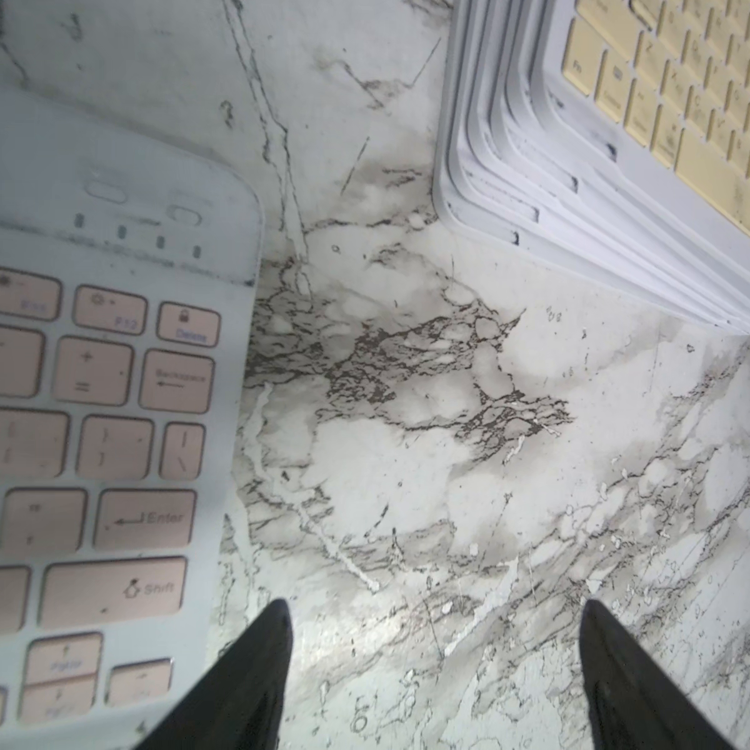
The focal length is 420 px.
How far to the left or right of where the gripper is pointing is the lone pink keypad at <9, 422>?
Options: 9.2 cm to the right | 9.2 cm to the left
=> 9.2 cm to the left
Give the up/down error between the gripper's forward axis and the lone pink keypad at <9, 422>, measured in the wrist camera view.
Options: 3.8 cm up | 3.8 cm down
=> 3.8 cm up
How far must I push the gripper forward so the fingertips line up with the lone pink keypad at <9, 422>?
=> 1.6 cm
